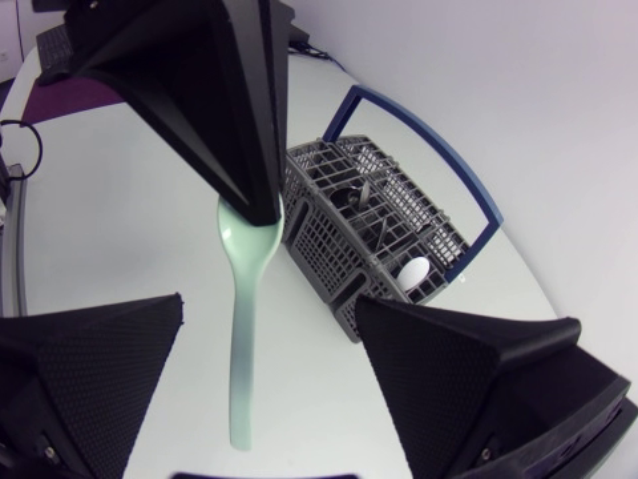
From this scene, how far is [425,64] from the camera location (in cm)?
66.6

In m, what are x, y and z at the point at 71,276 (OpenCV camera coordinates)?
(-0.284, 0.048, 0.263)

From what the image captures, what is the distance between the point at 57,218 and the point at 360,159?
16.39 inches

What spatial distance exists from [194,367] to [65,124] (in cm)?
49.3

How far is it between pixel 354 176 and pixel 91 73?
1.035 feet

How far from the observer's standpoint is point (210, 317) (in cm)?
30.9

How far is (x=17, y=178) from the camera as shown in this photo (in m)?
0.250

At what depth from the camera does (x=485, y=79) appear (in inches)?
22.06

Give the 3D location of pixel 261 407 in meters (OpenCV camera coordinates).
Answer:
(-0.053, 0.174, 0.272)

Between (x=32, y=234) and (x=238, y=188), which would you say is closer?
(x=238, y=188)

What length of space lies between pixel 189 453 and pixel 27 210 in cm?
38.0

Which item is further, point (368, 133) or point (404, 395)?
point (368, 133)

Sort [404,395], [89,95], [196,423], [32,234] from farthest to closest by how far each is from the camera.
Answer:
1. [89,95]
2. [32,234]
3. [196,423]
4. [404,395]

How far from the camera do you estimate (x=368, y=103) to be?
30.47 inches

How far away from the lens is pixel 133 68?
0.225 ft

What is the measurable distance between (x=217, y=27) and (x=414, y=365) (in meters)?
0.094

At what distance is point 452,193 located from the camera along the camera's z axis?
644mm

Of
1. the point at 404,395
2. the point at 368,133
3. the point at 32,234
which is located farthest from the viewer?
the point at 368,133

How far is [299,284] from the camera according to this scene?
0.376 meters

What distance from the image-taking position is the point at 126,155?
391 mm

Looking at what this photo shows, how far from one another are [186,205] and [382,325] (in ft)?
1.184

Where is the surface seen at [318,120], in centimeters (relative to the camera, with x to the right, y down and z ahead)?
(0.4, -25.7, 62.1)

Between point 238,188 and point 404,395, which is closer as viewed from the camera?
point 404,395
